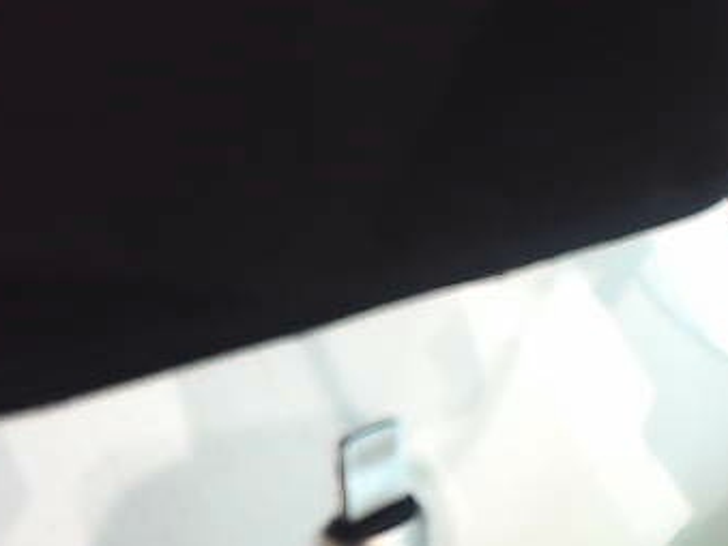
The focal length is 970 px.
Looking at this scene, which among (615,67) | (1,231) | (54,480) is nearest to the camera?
(1,231)

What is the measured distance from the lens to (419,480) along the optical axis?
0.288m

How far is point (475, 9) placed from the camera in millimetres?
75

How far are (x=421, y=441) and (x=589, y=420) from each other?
2.89 inches

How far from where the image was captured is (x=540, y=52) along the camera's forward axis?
0.077 meters

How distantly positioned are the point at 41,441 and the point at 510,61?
0.621ft

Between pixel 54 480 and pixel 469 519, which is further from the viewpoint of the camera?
pixel 469 519

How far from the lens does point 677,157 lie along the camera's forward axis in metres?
0.081

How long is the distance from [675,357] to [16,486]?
0.243m

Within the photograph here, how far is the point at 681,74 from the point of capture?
0.272ft

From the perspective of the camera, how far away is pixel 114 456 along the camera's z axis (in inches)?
9.60

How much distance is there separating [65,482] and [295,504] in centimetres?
5.8

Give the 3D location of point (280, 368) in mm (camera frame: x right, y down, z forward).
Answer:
(-23, 26, 276)

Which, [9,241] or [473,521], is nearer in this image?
[9,241]

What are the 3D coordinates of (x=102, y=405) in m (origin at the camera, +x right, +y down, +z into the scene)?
(-0.062, 0.032, 0.247)

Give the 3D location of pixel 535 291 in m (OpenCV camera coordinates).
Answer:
(0.061, 0.007, 0.342)

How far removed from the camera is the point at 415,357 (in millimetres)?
303

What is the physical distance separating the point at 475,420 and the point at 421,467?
1.07 inches

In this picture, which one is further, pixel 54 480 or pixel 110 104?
pixel 54 480

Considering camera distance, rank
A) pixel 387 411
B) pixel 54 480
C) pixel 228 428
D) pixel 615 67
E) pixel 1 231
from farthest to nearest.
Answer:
1. pixel 387 411
2. pixel 228 428
3. pixel 54 480
4. pixel 615 67
5. pixel 1 231

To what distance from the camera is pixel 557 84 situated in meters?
0.077

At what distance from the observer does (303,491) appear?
0.267 meters

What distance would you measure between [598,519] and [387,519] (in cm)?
25.4
